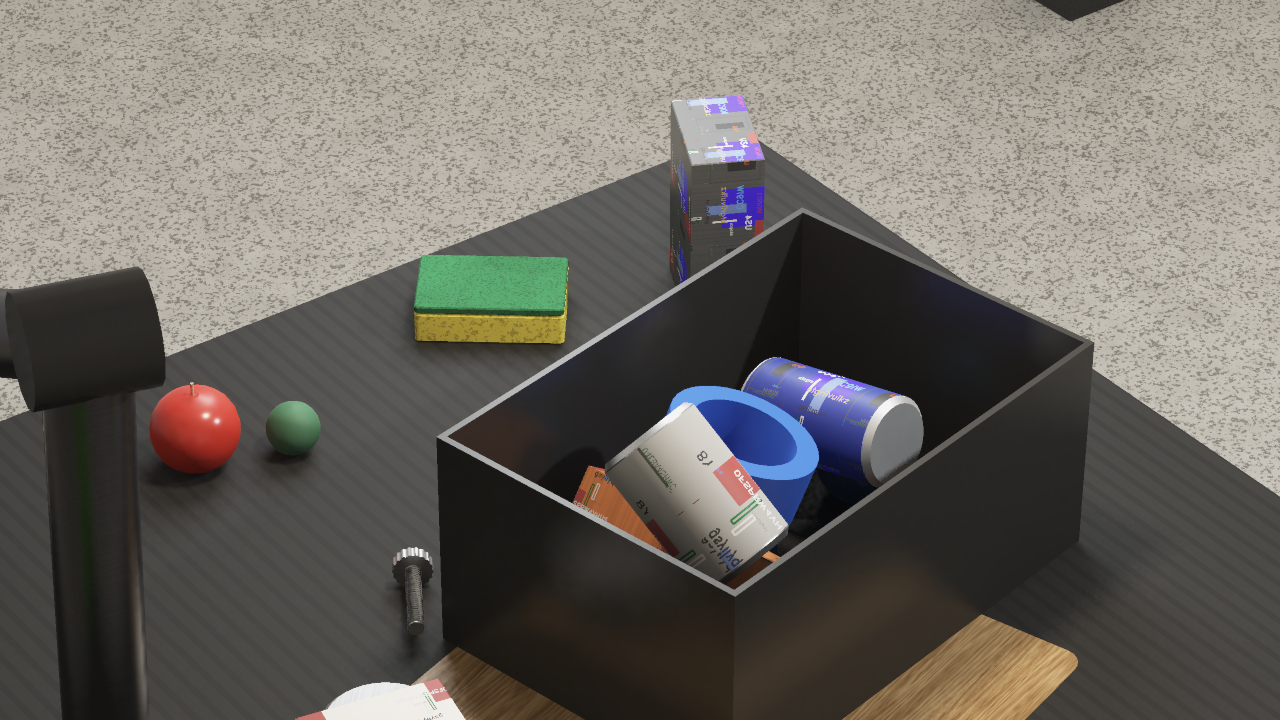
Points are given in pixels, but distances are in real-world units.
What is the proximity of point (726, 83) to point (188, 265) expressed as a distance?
76.1 cm

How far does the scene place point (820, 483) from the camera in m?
2.960

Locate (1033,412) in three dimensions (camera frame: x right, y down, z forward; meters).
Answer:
(0.267, 0.036, 2.785)

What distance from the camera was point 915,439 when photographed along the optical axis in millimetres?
2849

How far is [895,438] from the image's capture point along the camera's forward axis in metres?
2.831

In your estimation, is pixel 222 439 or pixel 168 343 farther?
pixel 168 343

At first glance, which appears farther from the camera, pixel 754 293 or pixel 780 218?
pixel 780 218

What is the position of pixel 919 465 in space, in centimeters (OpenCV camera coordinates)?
(18.4, 6.9, 269.4)

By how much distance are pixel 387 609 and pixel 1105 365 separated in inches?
75.67

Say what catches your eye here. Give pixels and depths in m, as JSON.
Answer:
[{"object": "sponge", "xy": [491, 299], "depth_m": 3.106}]

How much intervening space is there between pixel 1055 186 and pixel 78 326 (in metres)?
2.927

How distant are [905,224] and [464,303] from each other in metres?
1.828

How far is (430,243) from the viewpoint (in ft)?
15.857

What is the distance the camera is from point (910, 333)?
2.928m

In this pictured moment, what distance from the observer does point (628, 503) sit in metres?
2.695

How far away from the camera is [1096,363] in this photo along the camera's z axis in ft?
15.191

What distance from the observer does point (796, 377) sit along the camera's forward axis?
286.8 centimetres

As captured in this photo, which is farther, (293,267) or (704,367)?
(293,267)
